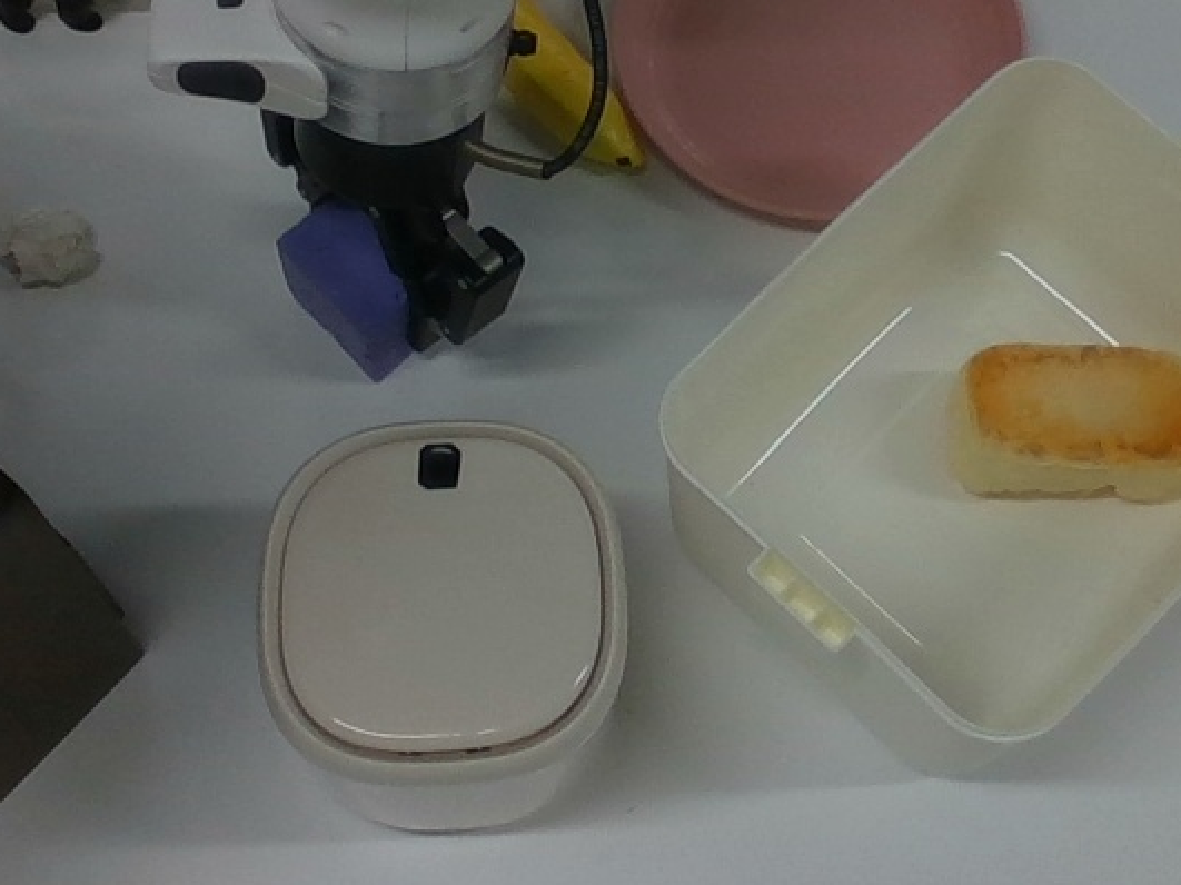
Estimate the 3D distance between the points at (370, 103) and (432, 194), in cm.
7.9
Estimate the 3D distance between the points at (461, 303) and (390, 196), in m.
0.06
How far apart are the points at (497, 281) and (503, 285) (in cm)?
0.9
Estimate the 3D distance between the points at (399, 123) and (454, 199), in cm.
8.1
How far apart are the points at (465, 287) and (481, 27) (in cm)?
13.9
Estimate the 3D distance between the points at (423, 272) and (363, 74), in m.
0.15
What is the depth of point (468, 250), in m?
0.79
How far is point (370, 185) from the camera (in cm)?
75.7
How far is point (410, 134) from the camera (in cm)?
71.9
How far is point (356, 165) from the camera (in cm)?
74.7
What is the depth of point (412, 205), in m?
0.77
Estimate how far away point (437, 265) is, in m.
0.83
